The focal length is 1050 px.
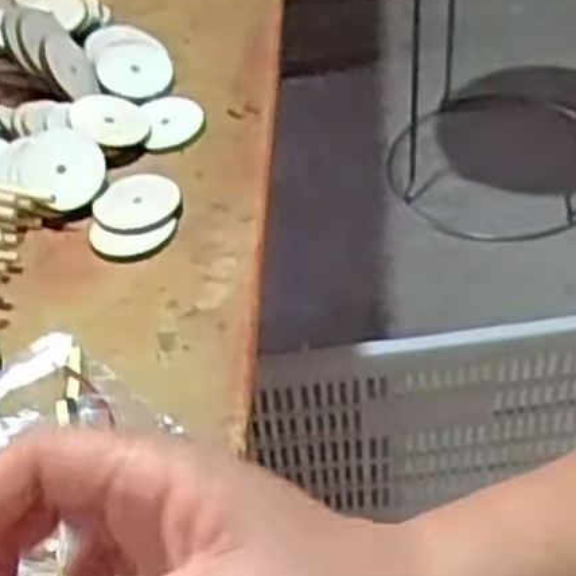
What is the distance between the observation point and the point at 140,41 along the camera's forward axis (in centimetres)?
62.1

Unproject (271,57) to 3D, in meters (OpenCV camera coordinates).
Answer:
(-0.010, -0.133, 0.628)

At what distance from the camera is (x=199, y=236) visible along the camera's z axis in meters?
0.519

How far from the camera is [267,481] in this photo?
0.923 ft

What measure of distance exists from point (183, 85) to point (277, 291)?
0.766 meters

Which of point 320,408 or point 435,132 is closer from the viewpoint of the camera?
point 320,408

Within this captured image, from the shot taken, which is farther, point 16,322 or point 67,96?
point 67,96

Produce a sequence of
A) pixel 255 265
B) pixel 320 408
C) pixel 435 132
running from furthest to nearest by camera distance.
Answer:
pixel 435 132
pixel 320 408
pixel 255 265

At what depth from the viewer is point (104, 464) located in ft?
0.909

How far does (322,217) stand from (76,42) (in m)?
0.925

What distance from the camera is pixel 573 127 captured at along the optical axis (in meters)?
1.754

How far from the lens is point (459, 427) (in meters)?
1.106

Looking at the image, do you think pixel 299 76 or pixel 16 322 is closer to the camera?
pixel 16 322

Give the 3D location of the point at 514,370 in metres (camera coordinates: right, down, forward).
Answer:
(0.228, 0.084, 1.065)

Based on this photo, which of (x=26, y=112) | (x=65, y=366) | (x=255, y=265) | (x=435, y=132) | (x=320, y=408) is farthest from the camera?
(x=435, y=132)

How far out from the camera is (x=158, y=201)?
0.531 metres

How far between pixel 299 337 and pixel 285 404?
0.346 metres

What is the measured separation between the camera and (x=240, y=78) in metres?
0.605

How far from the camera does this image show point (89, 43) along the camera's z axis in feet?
1.998

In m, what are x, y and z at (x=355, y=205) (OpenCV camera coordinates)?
(0.100, -0.121, 1.586)

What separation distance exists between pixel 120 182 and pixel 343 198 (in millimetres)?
1054

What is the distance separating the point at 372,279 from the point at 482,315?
16.6 cm

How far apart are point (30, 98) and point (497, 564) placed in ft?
1.270
